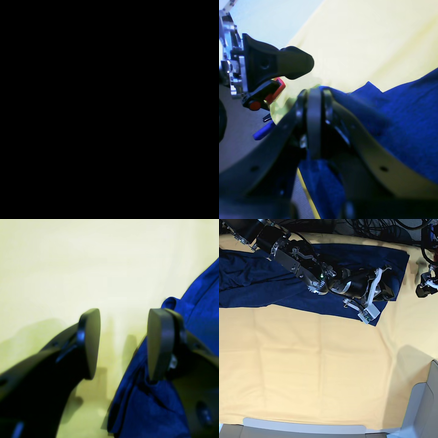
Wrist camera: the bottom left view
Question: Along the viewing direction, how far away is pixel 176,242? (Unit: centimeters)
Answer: 19.2

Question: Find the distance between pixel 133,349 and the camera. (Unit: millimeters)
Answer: 186

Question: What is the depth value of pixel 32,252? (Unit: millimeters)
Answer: 152

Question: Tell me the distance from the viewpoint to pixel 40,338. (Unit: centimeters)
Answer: 15.9

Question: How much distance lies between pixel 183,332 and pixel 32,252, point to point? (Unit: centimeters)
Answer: 14.3

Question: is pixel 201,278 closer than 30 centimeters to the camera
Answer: yes

